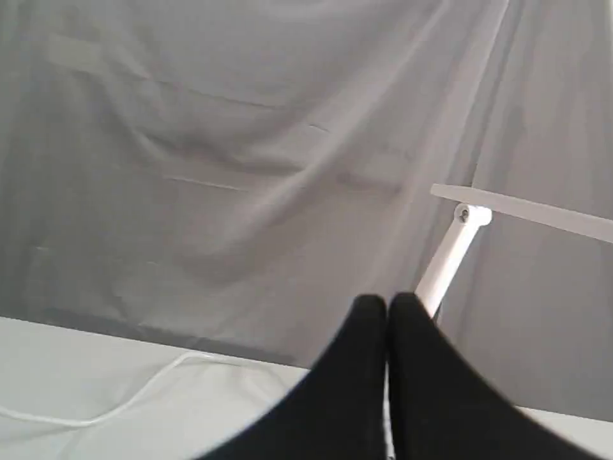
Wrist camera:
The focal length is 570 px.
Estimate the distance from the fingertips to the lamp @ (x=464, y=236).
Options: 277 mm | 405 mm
405 mm

